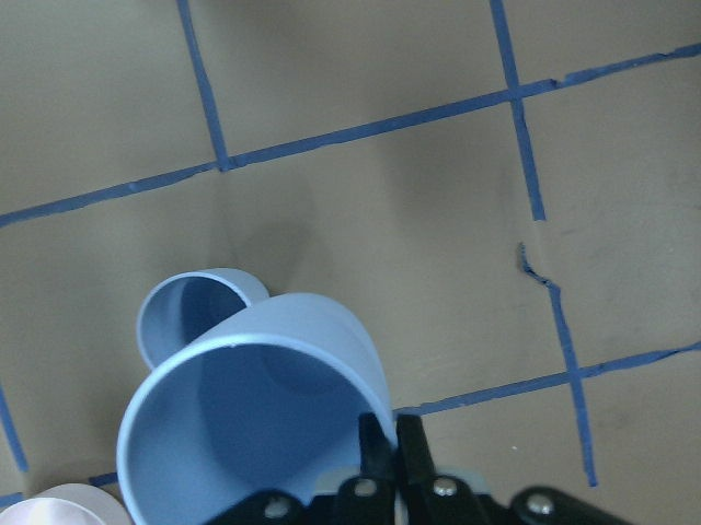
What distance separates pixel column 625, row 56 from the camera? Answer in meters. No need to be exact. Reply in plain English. Pixel column 625, row 56 sits 0.40m from the camera.
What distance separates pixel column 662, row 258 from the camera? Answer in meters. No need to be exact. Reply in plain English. Pixel column 662, row 258 sits 0.41m from the camera.
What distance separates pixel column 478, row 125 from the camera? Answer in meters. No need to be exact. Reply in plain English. Pixel column 478, row 125 sits 0.41m from the camera.
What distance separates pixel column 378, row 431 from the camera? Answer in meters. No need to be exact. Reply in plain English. Pixel column 378, row 431 sits 0.14m from the camera.
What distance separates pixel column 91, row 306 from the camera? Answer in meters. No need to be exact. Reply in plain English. Pixel column 91, row 306 sits 0.43m from the camera.
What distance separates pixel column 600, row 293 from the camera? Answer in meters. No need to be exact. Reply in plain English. Pixel column 600, row 293 sits 0.42m from the camera.
